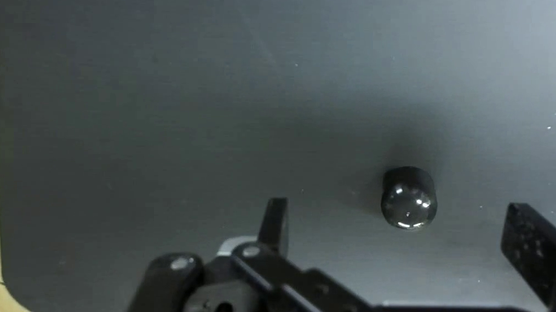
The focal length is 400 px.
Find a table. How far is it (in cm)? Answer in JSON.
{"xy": [161, 96], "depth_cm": 42.5}
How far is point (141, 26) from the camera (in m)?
0.401
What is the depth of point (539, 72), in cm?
34.6
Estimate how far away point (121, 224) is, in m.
0.500
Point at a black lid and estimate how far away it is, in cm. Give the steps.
Location: (409, 199)
Edge pixels: (408, 166), (408, 230)
Size in the image = 230 − 166 = 64 px
Real size ≈ 6.3 cm
Distance from the camera = focal length × real size / size in the image = 400 × 6.3 / 64 = 39.4 cm
